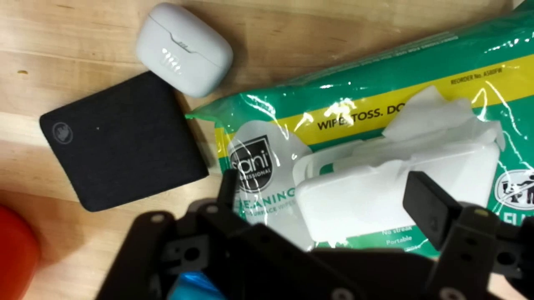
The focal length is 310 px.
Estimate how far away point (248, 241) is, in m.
0.090
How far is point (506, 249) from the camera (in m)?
0.112
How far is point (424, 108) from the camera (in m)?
0.171
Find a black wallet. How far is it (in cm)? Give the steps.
Location: (119, 136)
Edges: (100, 91), (144, 197)
Size in pixels = √((144 - 100)² + (197 - 91)²) = 115 px
True size ≈ 9.0 cm
Distance = focal length × true size / size in pixels = 310 × 9.0 / 115 = 24.3 cm
